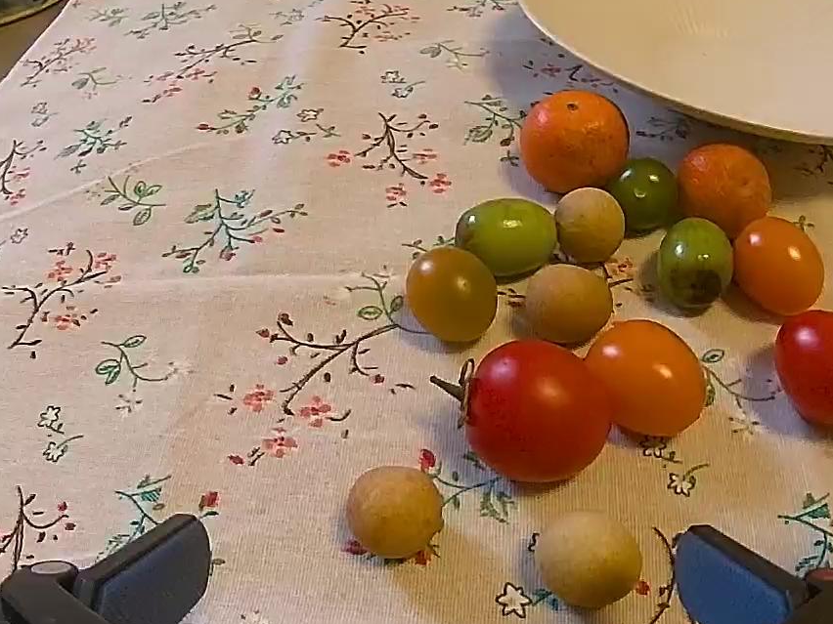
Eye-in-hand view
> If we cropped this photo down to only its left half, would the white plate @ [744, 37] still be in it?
no
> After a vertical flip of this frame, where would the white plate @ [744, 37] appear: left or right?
right
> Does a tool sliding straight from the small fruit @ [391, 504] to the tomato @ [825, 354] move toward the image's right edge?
yes
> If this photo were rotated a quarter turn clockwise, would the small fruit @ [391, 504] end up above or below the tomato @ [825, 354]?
above
